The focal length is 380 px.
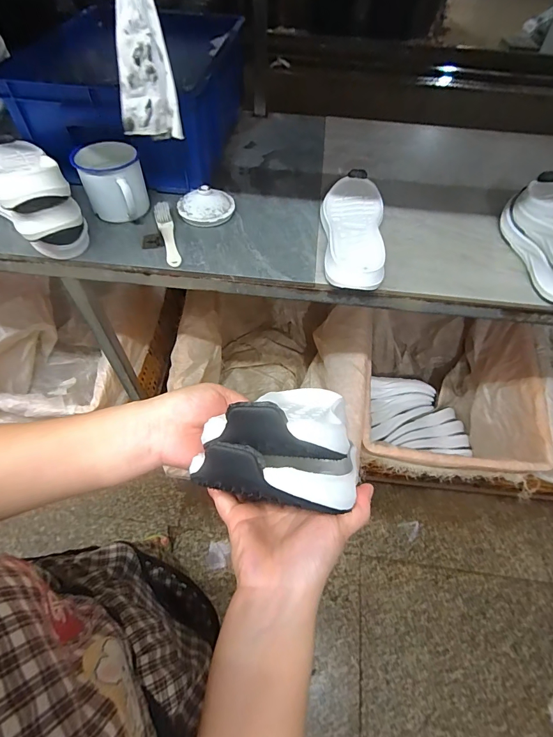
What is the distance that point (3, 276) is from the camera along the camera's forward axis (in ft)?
3.72

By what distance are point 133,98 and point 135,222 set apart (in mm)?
328

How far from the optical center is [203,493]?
136.0 cm

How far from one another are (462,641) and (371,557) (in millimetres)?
330

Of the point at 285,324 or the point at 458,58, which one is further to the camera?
the point at 458,58

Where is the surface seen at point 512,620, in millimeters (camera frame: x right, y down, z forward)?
(735, 785, 1176)

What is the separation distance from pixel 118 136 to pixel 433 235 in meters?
0.58

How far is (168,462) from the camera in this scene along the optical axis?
0.30 meters

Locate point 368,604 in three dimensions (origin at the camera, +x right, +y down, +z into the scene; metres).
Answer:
(0.286, 0.731, 1.169)

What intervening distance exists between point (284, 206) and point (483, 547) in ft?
4.22

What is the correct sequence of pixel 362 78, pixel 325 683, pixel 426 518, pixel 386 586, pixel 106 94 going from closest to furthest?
pixel 106 94 < pixel 325 683 < pixel 386 586 < pixel 426 518 < pixel 362 78

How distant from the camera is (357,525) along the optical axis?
0.28m

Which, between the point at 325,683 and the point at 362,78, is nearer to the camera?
the point at 325,683

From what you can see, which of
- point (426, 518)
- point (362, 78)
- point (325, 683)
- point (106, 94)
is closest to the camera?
point (106, 94)

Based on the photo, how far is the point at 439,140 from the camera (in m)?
0.90

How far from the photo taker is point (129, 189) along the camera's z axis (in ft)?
2.04

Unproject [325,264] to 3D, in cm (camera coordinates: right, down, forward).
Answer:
(7.8, -16.3, 59.4)

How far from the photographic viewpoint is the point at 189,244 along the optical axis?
0.65 meters

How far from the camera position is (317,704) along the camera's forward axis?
102.9cm

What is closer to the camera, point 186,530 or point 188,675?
point 188,675

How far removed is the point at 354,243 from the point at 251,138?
1.552 feet

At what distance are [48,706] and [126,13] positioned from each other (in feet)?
1.58

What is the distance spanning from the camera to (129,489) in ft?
4.42
